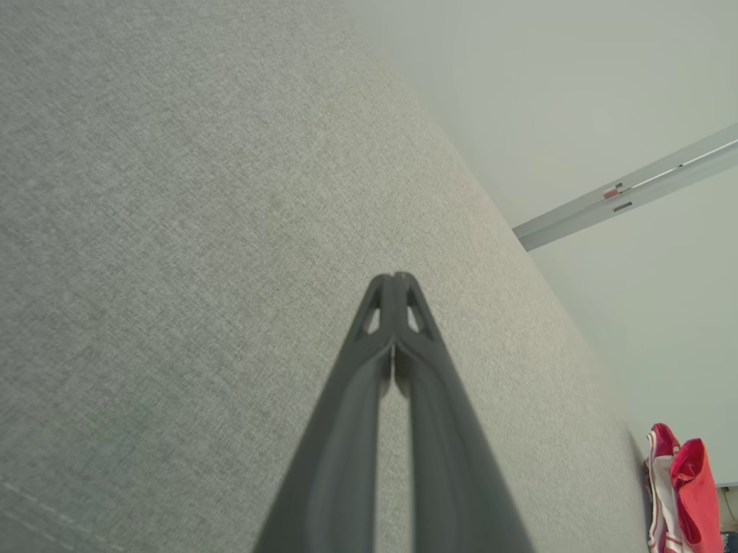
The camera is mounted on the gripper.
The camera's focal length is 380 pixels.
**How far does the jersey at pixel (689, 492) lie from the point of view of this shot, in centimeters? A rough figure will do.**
It's 45 cm away.

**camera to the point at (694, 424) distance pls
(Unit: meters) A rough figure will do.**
Somewhere near 0.97 m.

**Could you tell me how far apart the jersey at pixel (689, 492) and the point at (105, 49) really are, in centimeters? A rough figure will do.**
approx 71 cm

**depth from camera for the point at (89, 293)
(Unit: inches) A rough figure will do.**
Roughly 5 in.

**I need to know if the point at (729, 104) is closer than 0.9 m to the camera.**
Yes

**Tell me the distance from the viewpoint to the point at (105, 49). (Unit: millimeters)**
Around 167 mm.

